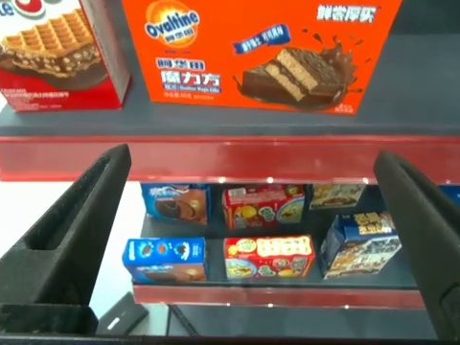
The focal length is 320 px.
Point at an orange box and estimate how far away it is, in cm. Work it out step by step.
Pixel: (268, 54)
Endpoints: (139, 57), (377, 57)
Apparent span = 377 - 139 = 238 px
Actual span ≈ 14.8 cm
Depth = focal length · actual span / apparent span = 320 · 14.8 / 238 = 19.9 cm
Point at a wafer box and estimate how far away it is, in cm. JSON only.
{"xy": [45, 49], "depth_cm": 19.9}
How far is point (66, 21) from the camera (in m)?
0.184
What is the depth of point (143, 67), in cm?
21.6
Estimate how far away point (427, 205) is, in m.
0.093
